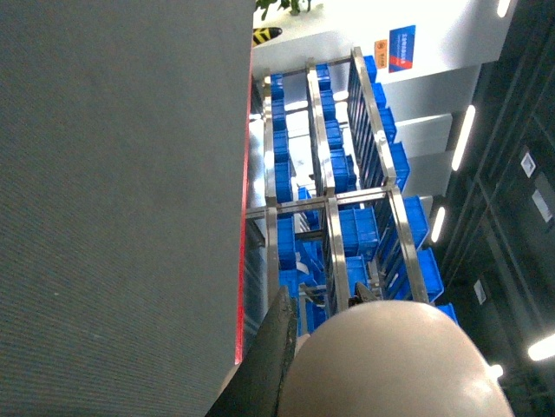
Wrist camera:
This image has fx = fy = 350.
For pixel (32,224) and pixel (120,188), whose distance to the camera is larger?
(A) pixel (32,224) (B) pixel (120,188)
(B)
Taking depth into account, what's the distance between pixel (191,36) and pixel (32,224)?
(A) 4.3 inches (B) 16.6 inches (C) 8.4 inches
(B)
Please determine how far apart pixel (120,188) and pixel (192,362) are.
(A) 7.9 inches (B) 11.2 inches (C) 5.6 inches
(A)
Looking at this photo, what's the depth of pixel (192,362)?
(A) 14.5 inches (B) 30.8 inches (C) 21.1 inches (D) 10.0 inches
(A)
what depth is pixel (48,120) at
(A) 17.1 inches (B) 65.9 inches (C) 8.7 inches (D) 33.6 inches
(C)
